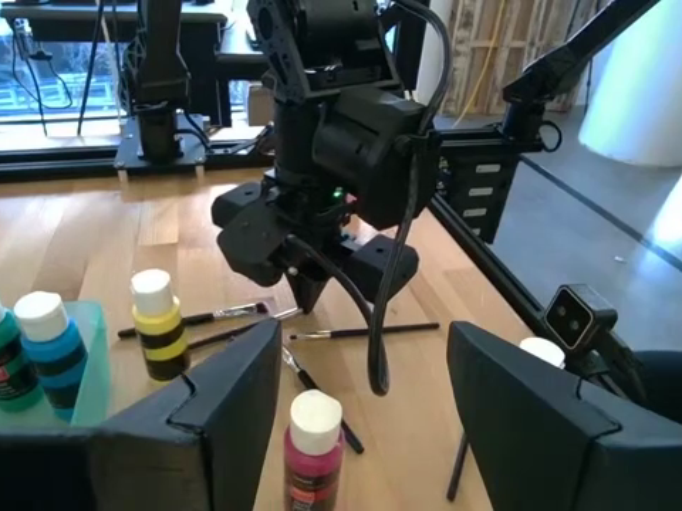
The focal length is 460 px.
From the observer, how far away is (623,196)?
270.1 cm

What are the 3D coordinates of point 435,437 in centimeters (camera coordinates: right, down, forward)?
(7.0, 13.6, 34.2)

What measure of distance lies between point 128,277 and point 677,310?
209.1 centimetres

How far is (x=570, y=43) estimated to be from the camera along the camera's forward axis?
0.72m

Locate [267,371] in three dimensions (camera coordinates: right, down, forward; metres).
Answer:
(-0.014, 0.022, 0.088)

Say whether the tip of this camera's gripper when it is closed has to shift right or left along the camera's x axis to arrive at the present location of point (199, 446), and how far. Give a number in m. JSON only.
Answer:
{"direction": "left", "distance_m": 0.023}

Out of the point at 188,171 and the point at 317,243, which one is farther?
the point at 188,171

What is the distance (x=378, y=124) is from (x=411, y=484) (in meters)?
0.24

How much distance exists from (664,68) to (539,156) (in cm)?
82.6

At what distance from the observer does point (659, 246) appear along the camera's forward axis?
226.4 centimetres

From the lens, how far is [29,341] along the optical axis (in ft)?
0.93

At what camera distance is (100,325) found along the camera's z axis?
0.33 metres

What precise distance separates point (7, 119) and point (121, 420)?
310.0 cm

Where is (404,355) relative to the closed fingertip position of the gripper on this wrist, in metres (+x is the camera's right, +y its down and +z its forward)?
(0.050, 0.069, 0.299)

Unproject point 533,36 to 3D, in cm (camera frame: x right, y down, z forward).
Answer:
(139.1, -159.1, 338.8)

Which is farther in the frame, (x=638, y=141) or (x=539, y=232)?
(x=638, y=141)

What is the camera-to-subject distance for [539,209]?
2498 millimetres

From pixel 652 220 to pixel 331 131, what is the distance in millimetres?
2754

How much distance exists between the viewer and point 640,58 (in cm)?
290.5

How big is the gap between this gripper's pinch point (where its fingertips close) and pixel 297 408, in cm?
14.4

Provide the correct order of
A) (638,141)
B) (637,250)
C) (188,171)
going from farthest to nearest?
1. (638,141)
2. (637,250)
3. (188,171)

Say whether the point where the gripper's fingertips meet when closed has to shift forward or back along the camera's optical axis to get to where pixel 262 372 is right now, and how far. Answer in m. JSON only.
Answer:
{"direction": "back", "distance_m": 0.025}

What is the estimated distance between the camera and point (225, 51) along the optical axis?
102.1 centimetres

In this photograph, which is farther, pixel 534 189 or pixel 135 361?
pixel 534 189

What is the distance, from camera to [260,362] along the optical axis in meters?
0.08

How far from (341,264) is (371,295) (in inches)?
1.48

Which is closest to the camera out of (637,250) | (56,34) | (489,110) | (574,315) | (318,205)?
(318,205)
